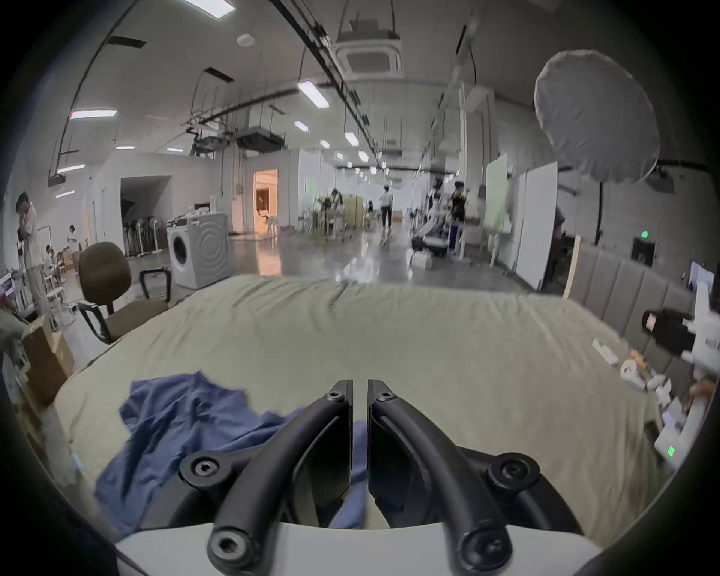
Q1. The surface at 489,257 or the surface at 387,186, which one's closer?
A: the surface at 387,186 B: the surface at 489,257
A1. B: the surface at 489,257

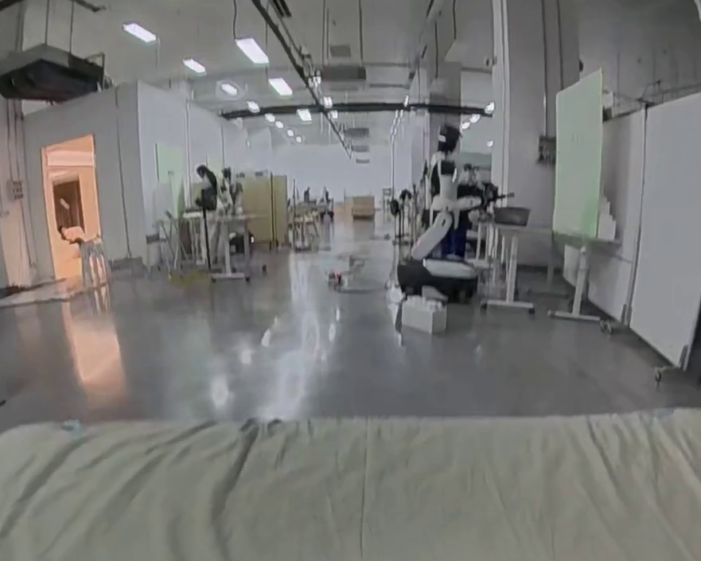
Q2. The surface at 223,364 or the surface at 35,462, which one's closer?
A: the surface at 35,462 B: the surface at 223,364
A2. A: the surface at 35,462

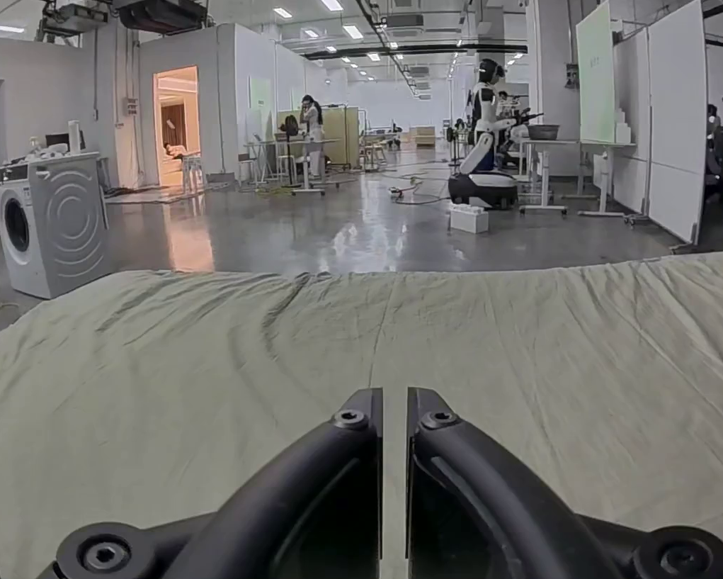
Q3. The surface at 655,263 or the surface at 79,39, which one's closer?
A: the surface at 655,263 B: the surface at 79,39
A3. A: the surface at 655,263

